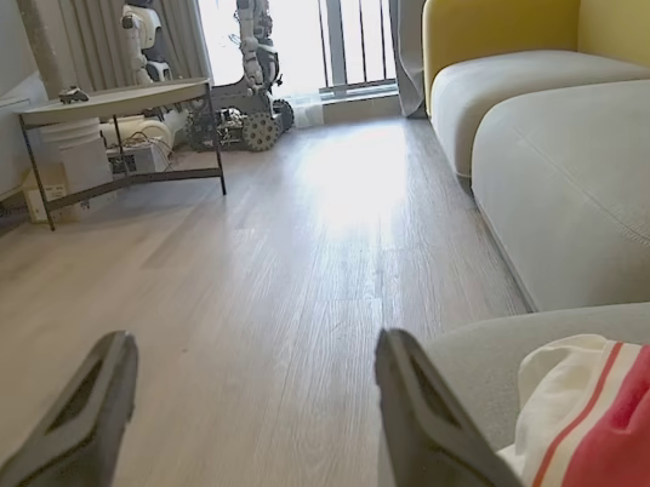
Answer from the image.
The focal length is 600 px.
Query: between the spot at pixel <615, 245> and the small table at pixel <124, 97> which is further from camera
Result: The small table at pixel <124, 97>.
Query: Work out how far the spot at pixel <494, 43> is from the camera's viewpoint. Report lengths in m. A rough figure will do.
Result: ~2.76 m.
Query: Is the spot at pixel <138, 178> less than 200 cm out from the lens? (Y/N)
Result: N.
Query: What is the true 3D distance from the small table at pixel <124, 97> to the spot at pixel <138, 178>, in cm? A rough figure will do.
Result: ~37 cm.
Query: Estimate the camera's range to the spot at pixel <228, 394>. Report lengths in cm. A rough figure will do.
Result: ~108 cm.
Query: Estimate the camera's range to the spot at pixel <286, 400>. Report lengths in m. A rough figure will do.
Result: ~1.05 m.
